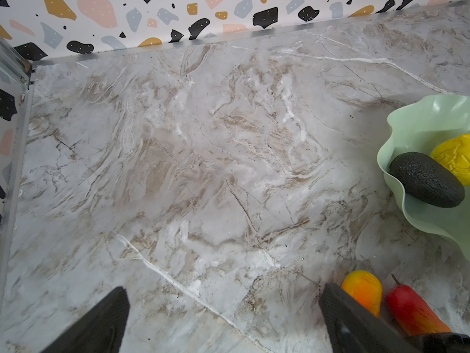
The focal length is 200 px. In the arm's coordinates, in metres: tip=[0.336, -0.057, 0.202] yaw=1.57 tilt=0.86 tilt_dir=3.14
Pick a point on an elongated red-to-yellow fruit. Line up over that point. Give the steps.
Elongated red-to-yellow fruit: at (414, 311)
Spot straight below the gripper: (223, 278)
Error right in the image ≈ 0.224 m
Error up in the image ≈ -0.034 m
Image right, in the arm's axes = (cos(yaw), sin(yaw)) = (cos(1.57), sin(1.57)) = (0.001, 1.000)
Image up, in the arm's axes = (-sin(yaw), cos(yaw)) = (-1.000, 0.001)
Move = error right * image right + error up * image up = 0.224 * (0.001, 1.000) + (-0.034) * (-1.000, 0.001) = (0.034, 0.224) m
Goal = tip + move = (0.336, -0.057) + (0.034, 0.224) = (0.370, 0.167) m
Length of the move = sqrt(0.034^2 + 0.224^2) = 0.227 m
Lined up before moving (within 0.02 m)? 0.227 >= 0.02, so no
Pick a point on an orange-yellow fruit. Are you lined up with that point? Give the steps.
Orange-yellow fruit: at (363, 291)
Spot straight below the gripper: (223, 278)
Error right in the image ≈ 0.168 m
Error up in the image ≈ -0.014 m
Image right, in the arm's axes = (cos(yaw), sin(yaw)) = (cos(1.57), sin(1.57)) = (0.001, 1.000)
Image up, in the arm's axes = (-sin(yaw), cos(yaw)) = (-1.000, 0.001)
Move = error right * image right + error up * image up = 0.168 * (0.001, 1.000) + (-0.014) * (-1.000, 0.001) = (0.014, 0.168) m
Goal = tip + move = (0.336, -0.057) + (0.014, 0.168) = (0.350, 0.111) m
Length of the move = sqrt(0.014^2 + 0.168^2) = 0.169 m
Lined up (within 0.02 m)? 0.169 >= 0.02, so no
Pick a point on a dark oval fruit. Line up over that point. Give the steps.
Dark oval fruit: at (426, 179)
Spot straight below the gripper: (223, 278)
Error right in the image ≈ 0.278 m
Error up in the image ≈ 0.114 m
Image right, in the arm's axes = (cos(yaw), sin(yaw)) = (cos(1.57), sin(1.57)) = (0.001, 1.000)
Image up, in the arm's axes = (-sin(yaw), cos(yaw)) = (-1.000, 0.001)
Move = error right * image right + error up * image up = 0.278 * (0.001, 1.000) + 0.114 * (-1.000, 0.001) = (-0.114, 0.278) m
Goal = tip + move = (0.336, -0.057) + (-0.114, 0.278) = (0.222, 0.221) m
Length of the move = sqrt((-0.114)^2 + 0.278^2) = 0.300 m
Lined up before moving (within 0.02 m)? 0.300 >= 0.02, so no
